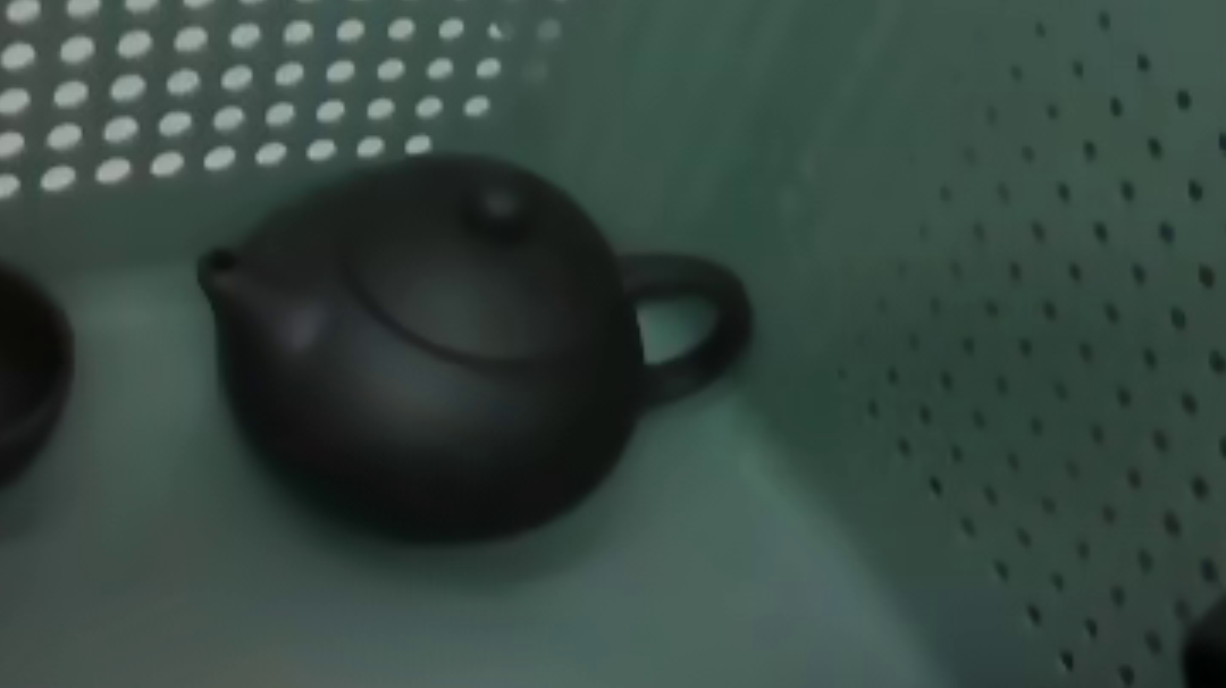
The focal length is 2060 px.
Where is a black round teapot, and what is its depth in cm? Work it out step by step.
Pixel: (434, 362)
Endpoints: (396, 166), (568, 510)
Size in the image = sqrt((568 - 396)^2 + (510 - 166)^2) = 385 px
True size: about 7.2 cm
Depth = focal length * true size / size in the image = 2060 * 7.2 / 385 = 38.5 cm
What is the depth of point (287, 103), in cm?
39.5
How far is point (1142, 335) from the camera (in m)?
0.35
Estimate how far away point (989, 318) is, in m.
0.37
